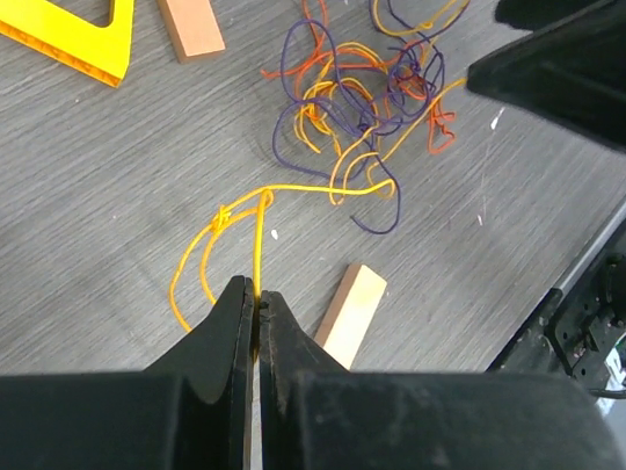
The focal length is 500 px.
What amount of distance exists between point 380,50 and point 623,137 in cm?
18.4

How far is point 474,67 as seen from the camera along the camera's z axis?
24.8cm

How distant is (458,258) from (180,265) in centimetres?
22.1

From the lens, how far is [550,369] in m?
0.45

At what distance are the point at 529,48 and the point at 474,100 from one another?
7.65 inches

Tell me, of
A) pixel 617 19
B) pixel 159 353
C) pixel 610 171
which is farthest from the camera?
pixel 610 171

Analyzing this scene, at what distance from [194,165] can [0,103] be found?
0.10 m

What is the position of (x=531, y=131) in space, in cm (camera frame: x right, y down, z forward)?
(19.0, -9.0, 45.6)

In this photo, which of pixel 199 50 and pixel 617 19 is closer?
pixel 617 19

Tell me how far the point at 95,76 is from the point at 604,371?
48.7 cm

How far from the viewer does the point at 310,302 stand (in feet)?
1.05

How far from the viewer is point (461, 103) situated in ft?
1.34

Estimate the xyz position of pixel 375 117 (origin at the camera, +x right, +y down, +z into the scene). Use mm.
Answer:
(43, -83, 359)

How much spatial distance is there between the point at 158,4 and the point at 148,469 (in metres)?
0.29

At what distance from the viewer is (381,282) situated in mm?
334

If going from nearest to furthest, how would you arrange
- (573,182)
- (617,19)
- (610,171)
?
(617,19)
(573,182)
(610,171)

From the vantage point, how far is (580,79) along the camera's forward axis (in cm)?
22.8

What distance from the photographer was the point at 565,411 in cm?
3.5

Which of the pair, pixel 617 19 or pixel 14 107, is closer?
pixel 617 19

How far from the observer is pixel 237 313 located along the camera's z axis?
0.11 meters

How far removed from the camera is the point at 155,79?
274mm

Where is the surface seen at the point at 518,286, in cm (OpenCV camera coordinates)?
(16.9, 4.2, 43.1)

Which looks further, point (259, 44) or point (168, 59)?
point (259, 44)
